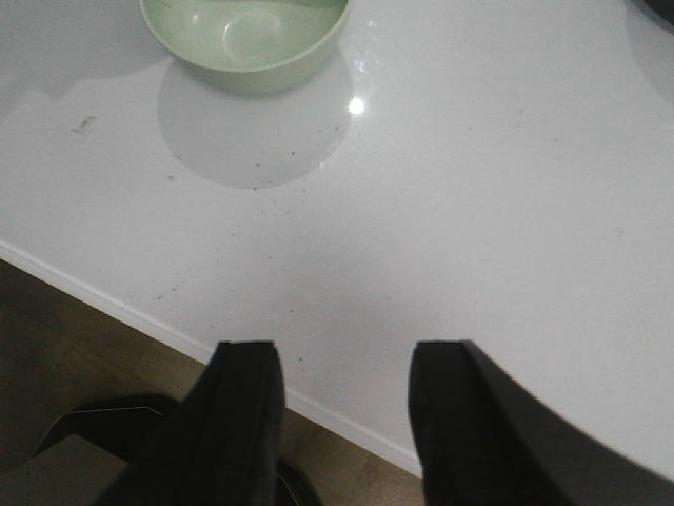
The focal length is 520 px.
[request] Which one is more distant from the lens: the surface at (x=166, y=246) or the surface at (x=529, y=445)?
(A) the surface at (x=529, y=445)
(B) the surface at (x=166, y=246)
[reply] B
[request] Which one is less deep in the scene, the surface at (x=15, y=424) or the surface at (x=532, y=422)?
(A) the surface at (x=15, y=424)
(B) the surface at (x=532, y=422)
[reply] B
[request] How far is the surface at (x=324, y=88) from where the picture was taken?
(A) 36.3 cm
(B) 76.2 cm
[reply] A
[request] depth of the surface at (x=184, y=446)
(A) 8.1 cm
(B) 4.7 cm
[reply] A
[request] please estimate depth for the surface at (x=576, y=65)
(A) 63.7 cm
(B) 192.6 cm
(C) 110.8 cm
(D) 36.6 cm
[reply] D
